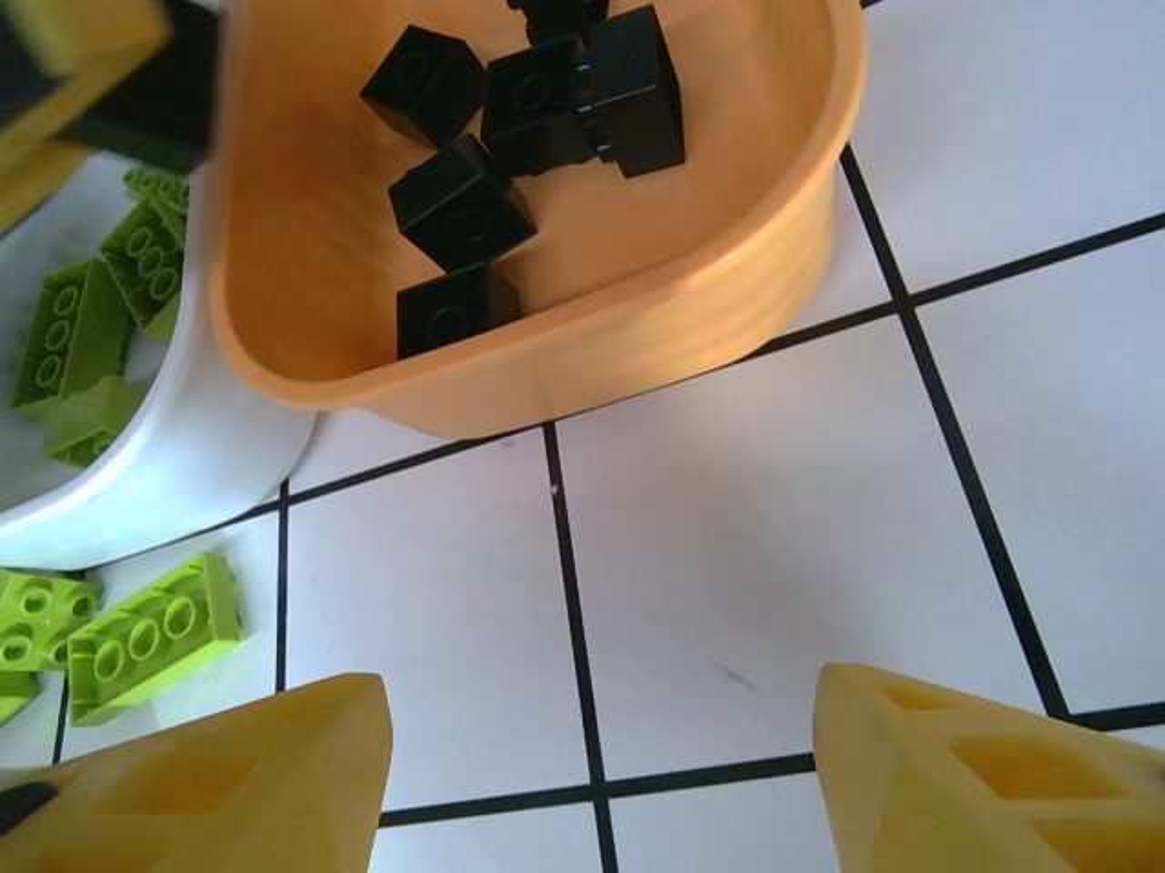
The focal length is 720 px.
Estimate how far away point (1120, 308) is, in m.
0.160
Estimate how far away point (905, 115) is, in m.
0.195
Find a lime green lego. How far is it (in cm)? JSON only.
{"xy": [175, 626], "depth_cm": 23.0}
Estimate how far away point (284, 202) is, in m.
0.213
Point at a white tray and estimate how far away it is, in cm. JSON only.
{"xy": [208, 446], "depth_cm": 20.2}
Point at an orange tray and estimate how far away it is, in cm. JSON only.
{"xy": [658, 277], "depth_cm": 13.3}
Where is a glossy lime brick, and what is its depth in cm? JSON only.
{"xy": [91, 419], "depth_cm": 24.1}
